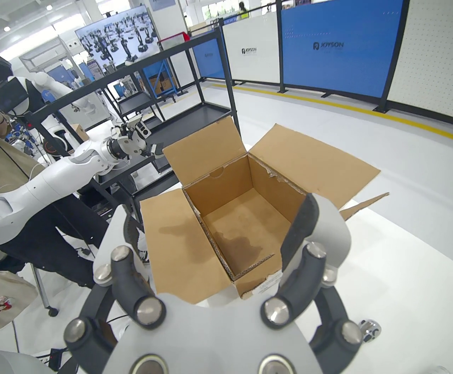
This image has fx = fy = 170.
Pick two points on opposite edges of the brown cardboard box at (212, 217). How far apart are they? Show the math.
Actual size ≈ 46.7 cm
Endpoints: (153, 276), (300, 133)
Apparent size = sqrt((300 - 153)^2 + (276 - 133)^2) = 205 px
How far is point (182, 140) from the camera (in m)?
0.493
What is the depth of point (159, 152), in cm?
52.6
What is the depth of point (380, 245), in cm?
38.8
